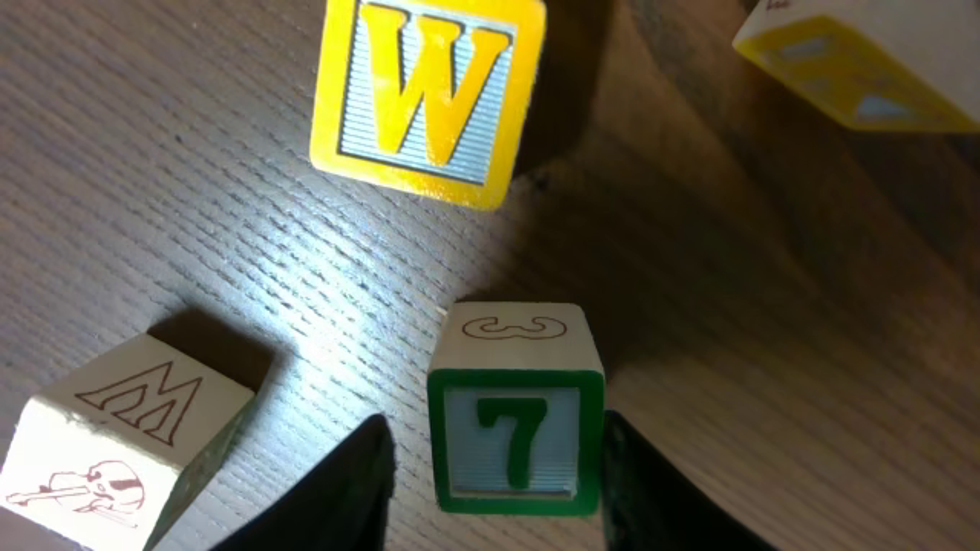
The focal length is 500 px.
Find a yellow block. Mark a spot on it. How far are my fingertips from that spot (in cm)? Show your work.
Where the fingertips would meet: at (484, 455), depth ≈ 9.5 cm
Yellow block: at (426, 61), depth ≈ 6.8 cm
Forward = object depth - fingertip depth = 6.8 - 9.5 = -2.7 cm
Right of the fingertips ≈ -0.8 cm
Down from the fingertips ≈ -6.4 cm
Straight-line distance = √(forward² + right² + down²) = √((-2.7)² + (-0.8)² + (-6.4)²) = 7.0 cm
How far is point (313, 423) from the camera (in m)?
0.123
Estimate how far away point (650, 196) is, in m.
0.101
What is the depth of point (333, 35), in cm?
6.8
